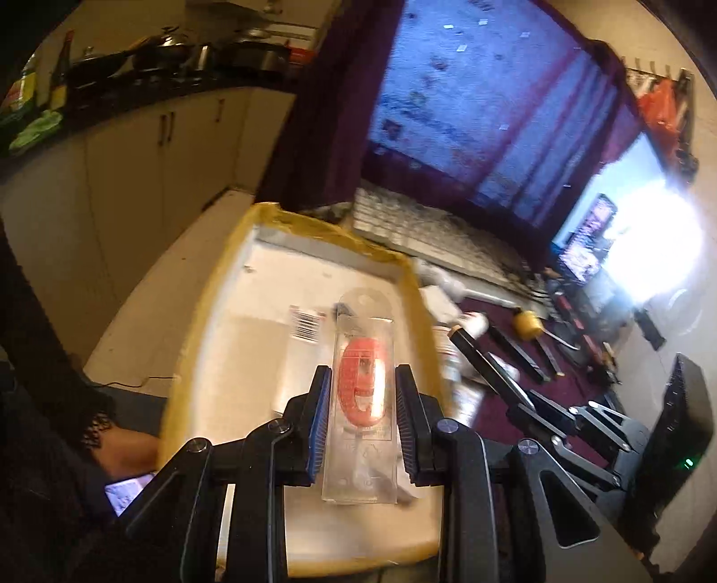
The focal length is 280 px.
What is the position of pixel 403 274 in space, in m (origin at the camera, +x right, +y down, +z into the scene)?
(0.051, -0.020, 0.310)

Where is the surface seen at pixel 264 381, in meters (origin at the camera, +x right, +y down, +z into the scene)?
(-0.069, 0.065, 0.184)

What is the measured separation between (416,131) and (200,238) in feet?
4.030

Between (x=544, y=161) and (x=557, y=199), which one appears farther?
(x=557, y=199)

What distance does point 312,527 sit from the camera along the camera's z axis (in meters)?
0.124

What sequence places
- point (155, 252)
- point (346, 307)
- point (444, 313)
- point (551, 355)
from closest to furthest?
point (346, 307) → point (444, 313) → point (551, 355) → point (155, 252)

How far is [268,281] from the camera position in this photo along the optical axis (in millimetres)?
249

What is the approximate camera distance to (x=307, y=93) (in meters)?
0.259

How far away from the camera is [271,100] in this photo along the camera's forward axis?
1212mm

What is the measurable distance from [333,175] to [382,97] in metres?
0.150

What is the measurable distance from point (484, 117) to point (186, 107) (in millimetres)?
1050

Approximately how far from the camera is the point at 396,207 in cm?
40.5

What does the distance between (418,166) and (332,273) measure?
0.243 metres

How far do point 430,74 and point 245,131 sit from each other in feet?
4.750

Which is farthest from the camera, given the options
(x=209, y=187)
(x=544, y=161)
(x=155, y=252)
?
(x=209, y=187)

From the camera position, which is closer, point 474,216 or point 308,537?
point 308,537

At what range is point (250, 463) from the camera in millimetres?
59

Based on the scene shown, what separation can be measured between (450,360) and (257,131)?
1640mm

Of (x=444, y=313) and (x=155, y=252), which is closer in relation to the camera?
(x=444, y=313)

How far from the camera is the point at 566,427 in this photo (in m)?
0.141

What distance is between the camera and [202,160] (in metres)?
1.061

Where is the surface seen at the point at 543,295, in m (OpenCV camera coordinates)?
(0.368, 0.005, 0.459)

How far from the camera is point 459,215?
44.3 cm
